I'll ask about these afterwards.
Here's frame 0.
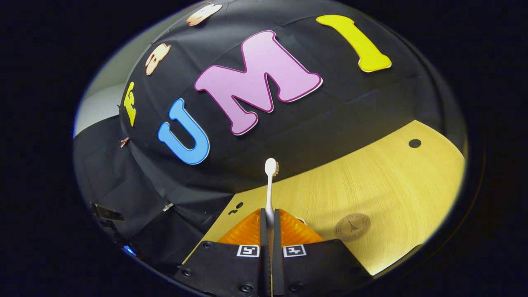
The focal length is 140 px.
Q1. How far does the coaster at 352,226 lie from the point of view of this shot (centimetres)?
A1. 21.8 cm

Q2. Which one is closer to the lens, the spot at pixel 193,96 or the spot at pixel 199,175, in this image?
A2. the spot at pixel 193,96

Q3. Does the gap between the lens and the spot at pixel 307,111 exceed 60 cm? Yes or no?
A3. no

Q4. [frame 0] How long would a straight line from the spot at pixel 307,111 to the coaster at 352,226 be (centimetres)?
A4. 40.1 cm

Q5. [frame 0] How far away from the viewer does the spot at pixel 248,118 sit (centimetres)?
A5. 43.6 cm

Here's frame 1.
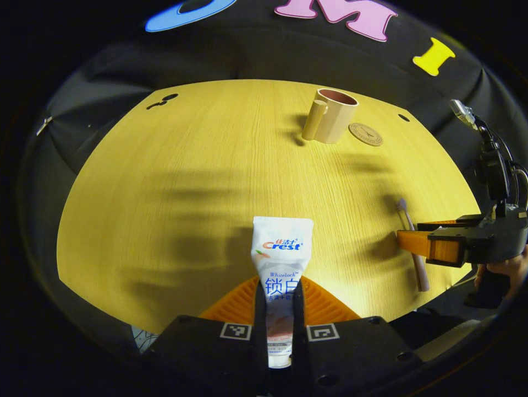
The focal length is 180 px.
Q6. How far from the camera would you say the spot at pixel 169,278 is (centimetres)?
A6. 17.3 cm

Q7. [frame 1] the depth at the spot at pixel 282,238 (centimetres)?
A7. 13.2 cm

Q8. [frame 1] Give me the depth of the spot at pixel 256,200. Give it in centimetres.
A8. 23.6 cm

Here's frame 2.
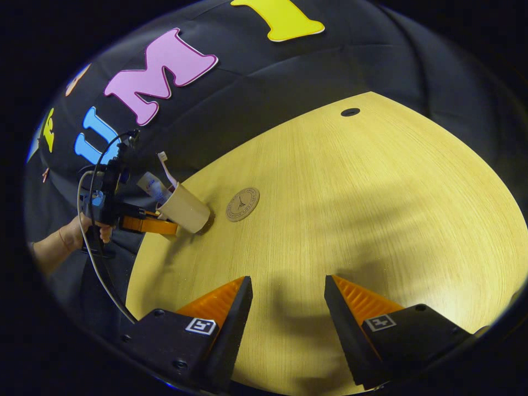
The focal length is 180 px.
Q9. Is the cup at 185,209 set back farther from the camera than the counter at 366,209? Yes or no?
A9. yes

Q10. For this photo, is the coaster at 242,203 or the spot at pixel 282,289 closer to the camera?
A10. the spot at pixel 282,289

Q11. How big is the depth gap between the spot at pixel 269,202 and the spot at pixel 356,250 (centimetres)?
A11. 15.2 cm

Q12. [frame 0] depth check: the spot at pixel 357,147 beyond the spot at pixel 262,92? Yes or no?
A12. yes

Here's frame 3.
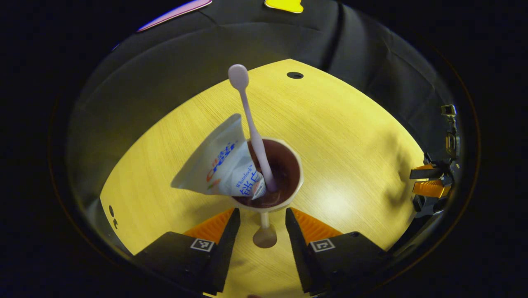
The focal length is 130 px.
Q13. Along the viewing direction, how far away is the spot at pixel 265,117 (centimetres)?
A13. 29.4 cm

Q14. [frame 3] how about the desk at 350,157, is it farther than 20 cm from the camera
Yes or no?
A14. yes

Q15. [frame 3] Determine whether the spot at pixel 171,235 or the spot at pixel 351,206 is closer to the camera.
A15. the spot at pixel 171,235

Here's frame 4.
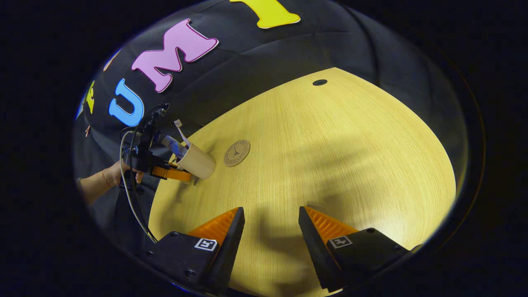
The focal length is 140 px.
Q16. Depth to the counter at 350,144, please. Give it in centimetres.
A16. 19.2 cm

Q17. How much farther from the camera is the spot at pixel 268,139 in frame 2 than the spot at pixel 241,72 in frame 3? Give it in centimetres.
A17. 44.5 cm

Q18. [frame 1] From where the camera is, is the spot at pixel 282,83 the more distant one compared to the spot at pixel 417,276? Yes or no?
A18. yes

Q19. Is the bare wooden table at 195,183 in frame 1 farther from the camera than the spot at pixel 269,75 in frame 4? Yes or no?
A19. no

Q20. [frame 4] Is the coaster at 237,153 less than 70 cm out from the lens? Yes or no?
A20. yes

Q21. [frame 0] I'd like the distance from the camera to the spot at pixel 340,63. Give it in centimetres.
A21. 26.2 cm

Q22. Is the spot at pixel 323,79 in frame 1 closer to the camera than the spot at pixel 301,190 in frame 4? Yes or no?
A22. no

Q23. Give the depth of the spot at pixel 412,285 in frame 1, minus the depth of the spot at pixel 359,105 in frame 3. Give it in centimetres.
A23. -12.7 cm

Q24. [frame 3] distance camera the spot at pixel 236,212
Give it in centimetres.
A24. 13.6 cm

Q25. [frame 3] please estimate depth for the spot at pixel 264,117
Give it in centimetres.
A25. 29.4 cm

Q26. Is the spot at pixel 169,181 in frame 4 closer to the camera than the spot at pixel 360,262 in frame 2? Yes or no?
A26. no

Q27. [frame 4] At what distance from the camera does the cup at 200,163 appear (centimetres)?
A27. 32.7 cm

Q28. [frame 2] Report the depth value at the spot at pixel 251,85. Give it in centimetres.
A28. 42.6 cm

